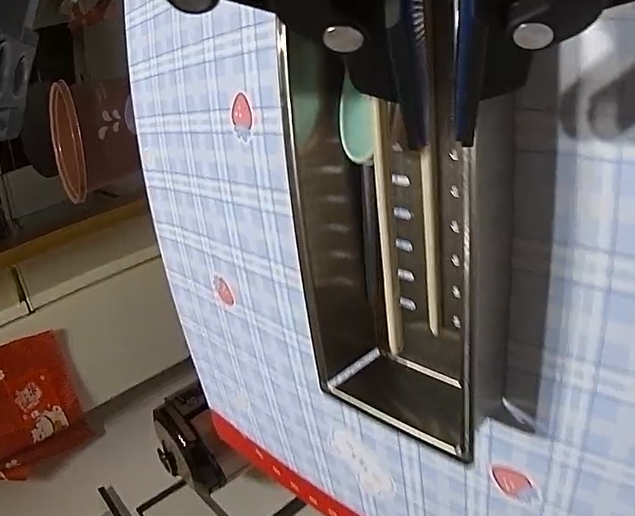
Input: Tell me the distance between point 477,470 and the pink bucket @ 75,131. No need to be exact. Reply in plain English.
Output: About 907 mm, straight-line.
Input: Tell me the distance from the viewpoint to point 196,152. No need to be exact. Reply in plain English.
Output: Roughly 367 mm from the viewpoint.
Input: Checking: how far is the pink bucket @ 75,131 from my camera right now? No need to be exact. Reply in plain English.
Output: Looks like 857 mm.
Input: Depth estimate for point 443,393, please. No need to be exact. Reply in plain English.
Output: 235 mm or so.
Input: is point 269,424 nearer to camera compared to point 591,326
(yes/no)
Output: No
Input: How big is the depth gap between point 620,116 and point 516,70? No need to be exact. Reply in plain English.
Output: 53 mm more distance.
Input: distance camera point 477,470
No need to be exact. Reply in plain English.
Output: About 253 mm from the camera.
